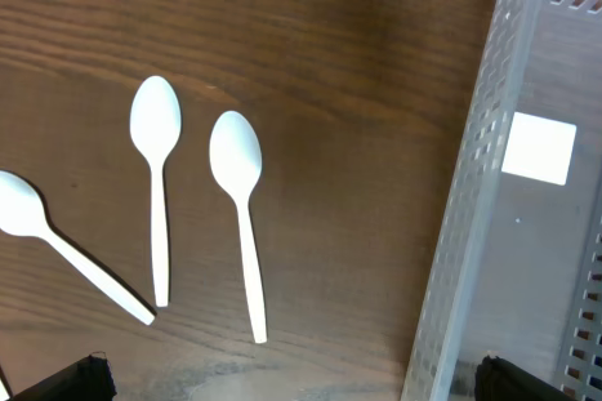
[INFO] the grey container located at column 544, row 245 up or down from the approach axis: Down.
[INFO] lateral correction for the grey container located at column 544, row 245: Right: 185 millimetres.
